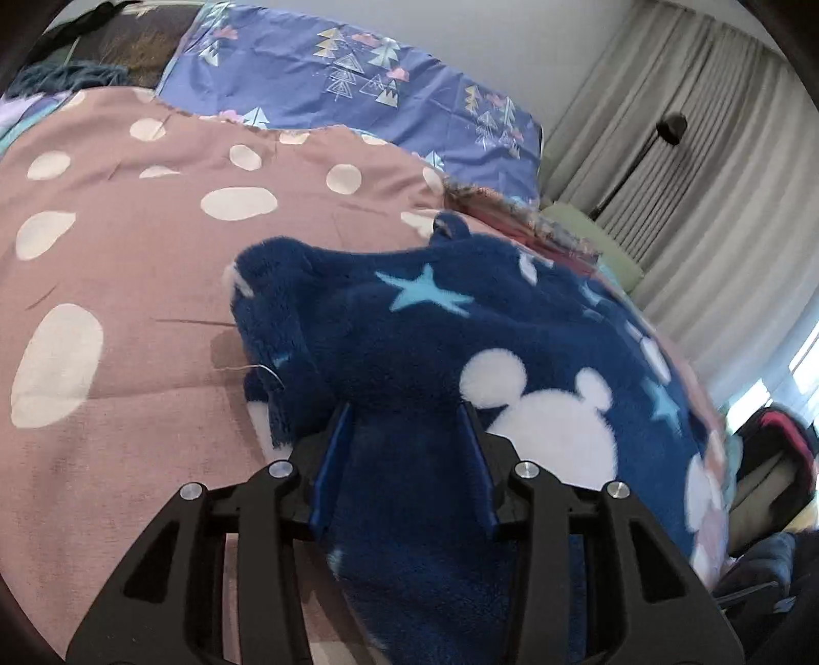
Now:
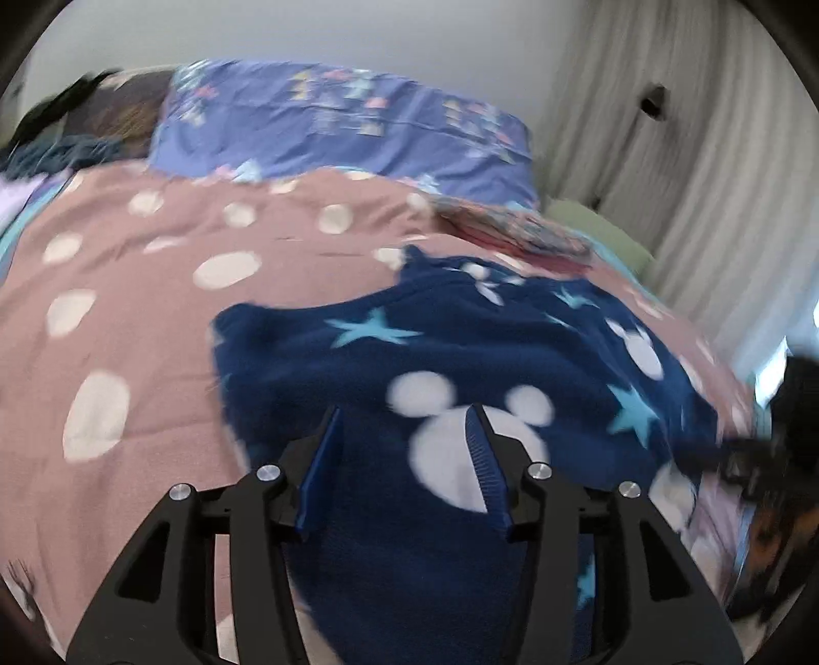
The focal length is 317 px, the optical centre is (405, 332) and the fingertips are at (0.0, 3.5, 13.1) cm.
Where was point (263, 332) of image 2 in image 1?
[302, 275]
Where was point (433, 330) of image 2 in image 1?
[484, 300]
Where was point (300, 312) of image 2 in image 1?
[340, 256]
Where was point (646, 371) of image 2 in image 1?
[659, 374]
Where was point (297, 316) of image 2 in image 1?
[338, 261]
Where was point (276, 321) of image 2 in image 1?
[317, 264]
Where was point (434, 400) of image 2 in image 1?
[509, 385]
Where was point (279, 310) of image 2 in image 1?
[319, 250]
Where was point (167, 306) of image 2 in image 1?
[161, 237]
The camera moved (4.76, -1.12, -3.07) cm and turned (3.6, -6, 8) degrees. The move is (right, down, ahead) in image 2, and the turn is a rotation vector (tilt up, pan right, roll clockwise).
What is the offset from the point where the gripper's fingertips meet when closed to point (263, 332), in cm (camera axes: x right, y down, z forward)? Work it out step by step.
Match in image 1: (302, 275)
Lens distortion: too large to triangulate
Depth: about 16.2 cm
Right of the camera: about -7.8 cm
Down from the camera: about 0.0 cm
Offset = (right, down, depth) - fingertips = (-7.8, 0.0, 16.2) - (0.0, 3.5, 13.1) = (-7.8, -3.5, 3.1) cm
Is that point where the fingertips would close? no
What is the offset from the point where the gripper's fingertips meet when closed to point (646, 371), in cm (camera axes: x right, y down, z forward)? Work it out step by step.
Match in image 1: (659, 374)
Lens distortion: too large to triangulate
Depth: about 24.0 cm
Right of the camera: about 23.5 cm
Down from the camera: about 3.8 cm
Offset = (right, down, depth) - fingertips = (23.5, 3.8, 24.0) - (0.0, 3.5, 13.1) = (23.5, 0.3, 10.9) cm
Is that point where the fingertips would close? no
